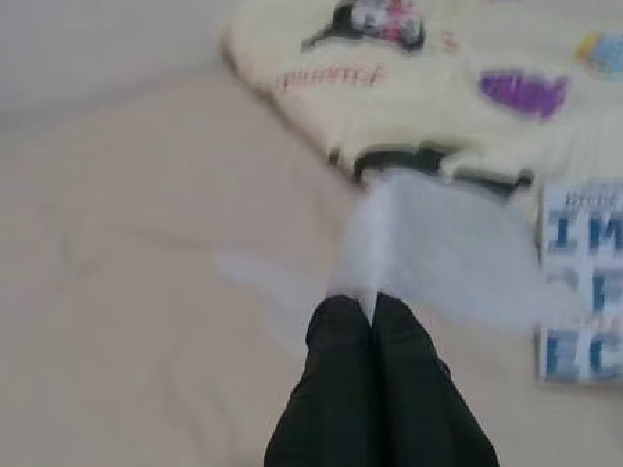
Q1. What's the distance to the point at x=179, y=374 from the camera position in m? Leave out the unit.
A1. 0.496

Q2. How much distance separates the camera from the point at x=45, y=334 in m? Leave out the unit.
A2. 0.536

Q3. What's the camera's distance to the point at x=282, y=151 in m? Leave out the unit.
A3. 0.738

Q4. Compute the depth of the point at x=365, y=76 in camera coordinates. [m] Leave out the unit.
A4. 0.772

